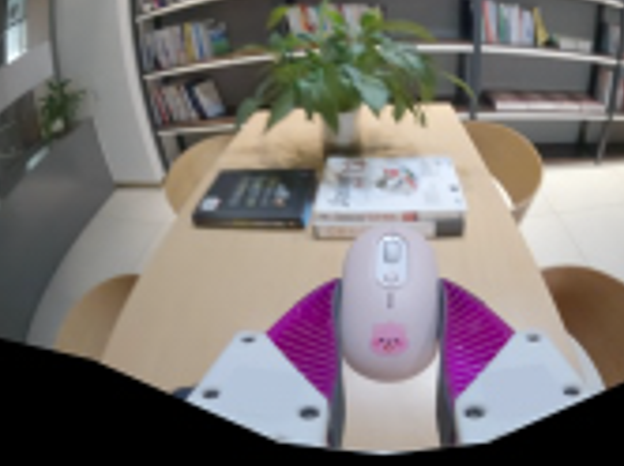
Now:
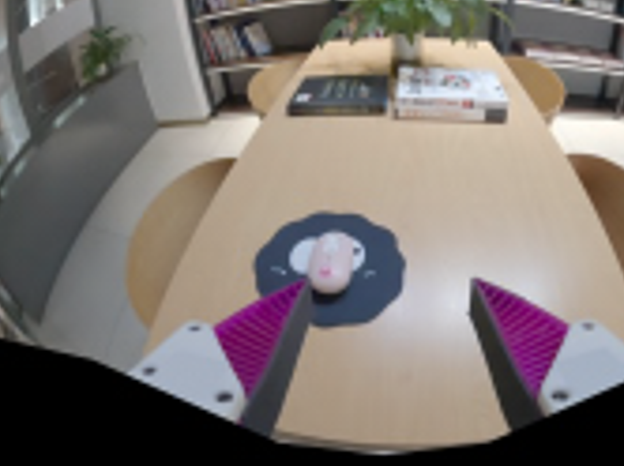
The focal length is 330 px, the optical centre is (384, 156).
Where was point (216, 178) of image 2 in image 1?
[120, 298]
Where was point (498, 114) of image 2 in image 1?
[452, 226]
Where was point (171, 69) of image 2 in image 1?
[123, 129]
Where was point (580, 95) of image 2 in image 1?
[558, 144]
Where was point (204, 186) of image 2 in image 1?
[114, 303]
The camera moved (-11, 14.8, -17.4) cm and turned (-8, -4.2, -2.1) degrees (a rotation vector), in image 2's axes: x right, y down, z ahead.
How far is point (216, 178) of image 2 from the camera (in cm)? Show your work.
Match in image 1: (120, 298)
Lens distortion: too large to triangulate
Depth ≈ 70.6 cm
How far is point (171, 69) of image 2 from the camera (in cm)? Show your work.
Match in image 1: (123, 129)
Lens distortion: too large to triangulate
Depth ≈ 212.0 cm
